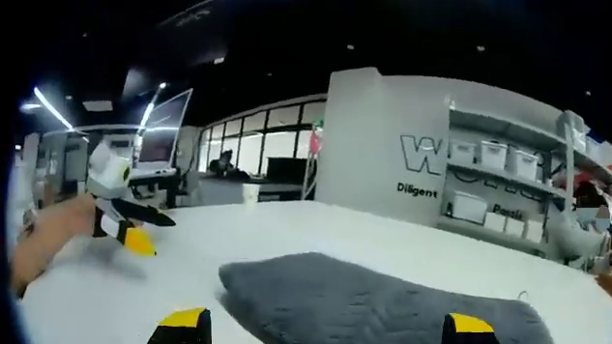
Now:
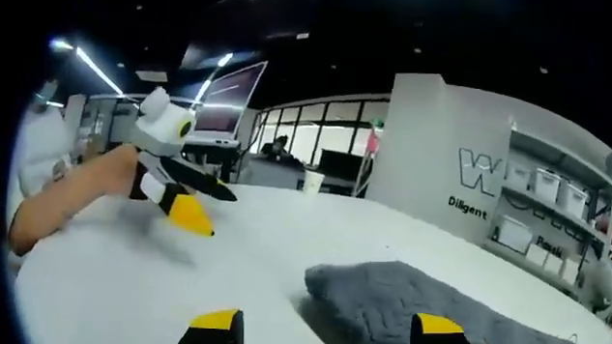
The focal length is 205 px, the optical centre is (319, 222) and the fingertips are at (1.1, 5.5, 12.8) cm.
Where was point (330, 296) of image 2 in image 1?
[234, 285]
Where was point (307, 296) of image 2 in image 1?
[224, 289]
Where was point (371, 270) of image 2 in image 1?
[279, 262]
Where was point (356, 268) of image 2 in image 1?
[265, 262]
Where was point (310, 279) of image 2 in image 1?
[222, 275]
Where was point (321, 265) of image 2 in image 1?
[232, 263]
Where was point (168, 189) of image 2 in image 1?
[121, 225]
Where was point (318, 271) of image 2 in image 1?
[228, 267]
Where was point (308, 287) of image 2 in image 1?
[223, 282]
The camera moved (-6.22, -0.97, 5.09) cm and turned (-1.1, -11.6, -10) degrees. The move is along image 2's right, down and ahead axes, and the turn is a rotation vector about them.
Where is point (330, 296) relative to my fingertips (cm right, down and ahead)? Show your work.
In image 1: (234, 285)
Lens distortion: too large to triangulate
Estimated depth ≈ 15.1 cm
Right of the camera ≈ 0.8 cm
Down from the camera ≈ 5.7 cm
From the fingertips = (right, down, depth) − fingertips = (0.8, 5.7, 15.1) − (1.1, 5.5, 12.8) = (-0.3, 0.2, 2.3) cm
If I closed now, would that point be between the fingertips? no
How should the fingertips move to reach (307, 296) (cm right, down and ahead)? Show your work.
In image 1: (224, 289)
Lens distortion: too large to triangulate
Estimated depth ≈ 19.0 cm
Right of the camera ≈ -1.1 cm
Down from the camera ≈ 7.2 cm
From the fingertips = (right, down, depth) − fingertips = (-1.1, 7.2, 19.0) − (1.1, 5.5, 12.8) = (-2.2, 1.7, 6.2) cm
If I closed now, would that point be between the fingertips? no
